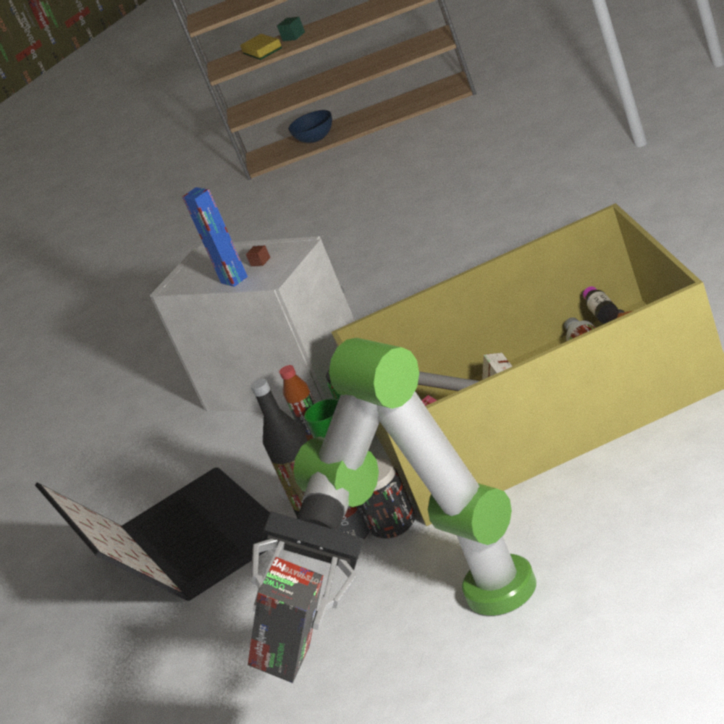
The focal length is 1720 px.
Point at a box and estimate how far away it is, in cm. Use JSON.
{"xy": [215, 236], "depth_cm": 334.7}
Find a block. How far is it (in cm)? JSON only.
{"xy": [258, 255], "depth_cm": 342.2}
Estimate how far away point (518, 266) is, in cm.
329.7
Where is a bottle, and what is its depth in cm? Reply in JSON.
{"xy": [600, 305], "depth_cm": 324.2}
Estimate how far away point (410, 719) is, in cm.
262.6
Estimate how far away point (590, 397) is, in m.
2.996
